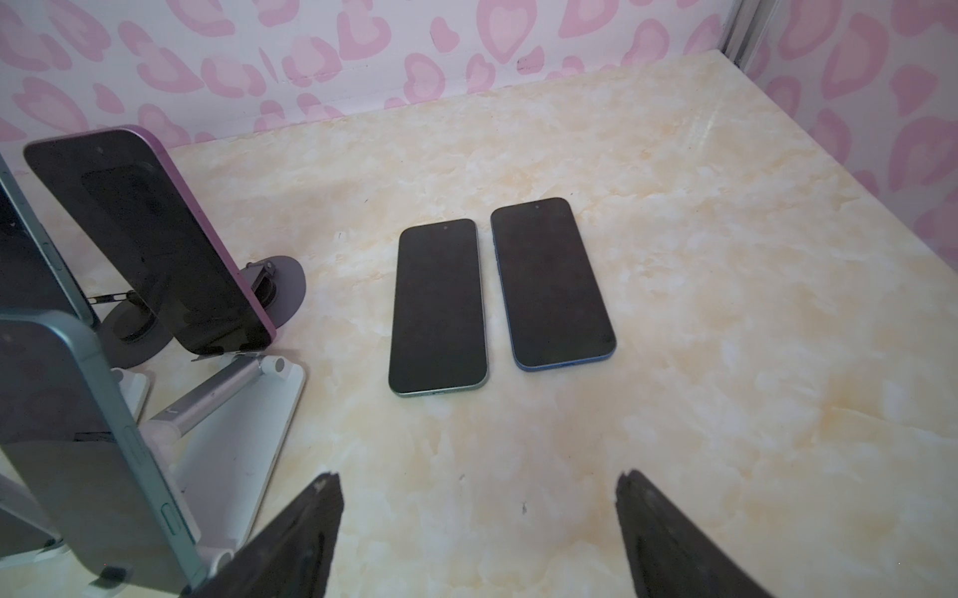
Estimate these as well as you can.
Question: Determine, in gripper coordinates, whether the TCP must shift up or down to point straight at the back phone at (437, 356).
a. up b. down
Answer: b. down

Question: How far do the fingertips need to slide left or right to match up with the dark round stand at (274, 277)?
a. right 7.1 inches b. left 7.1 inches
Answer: b. left 7.1 inches

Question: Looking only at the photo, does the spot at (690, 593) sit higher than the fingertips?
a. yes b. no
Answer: b. no

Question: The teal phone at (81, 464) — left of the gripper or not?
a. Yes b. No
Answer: a. Yes

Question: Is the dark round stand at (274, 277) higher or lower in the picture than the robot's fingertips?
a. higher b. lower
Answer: a. higher

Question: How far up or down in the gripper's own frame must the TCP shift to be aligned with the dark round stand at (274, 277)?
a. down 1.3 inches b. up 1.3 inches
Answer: a. down 1.3 inches

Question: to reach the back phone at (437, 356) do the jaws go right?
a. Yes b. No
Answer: b. No

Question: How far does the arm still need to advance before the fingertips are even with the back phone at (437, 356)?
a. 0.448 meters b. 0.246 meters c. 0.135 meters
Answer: c. 0.135 meters

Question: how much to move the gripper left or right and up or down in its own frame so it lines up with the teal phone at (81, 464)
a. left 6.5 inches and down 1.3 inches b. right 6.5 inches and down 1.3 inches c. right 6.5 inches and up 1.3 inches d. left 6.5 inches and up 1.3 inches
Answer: a. left 6.5 inches and down 1.3 inches

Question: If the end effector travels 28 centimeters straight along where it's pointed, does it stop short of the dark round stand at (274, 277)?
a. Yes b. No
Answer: b. No

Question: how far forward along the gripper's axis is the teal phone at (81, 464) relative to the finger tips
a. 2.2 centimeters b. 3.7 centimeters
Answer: b. 3.7 centimeters

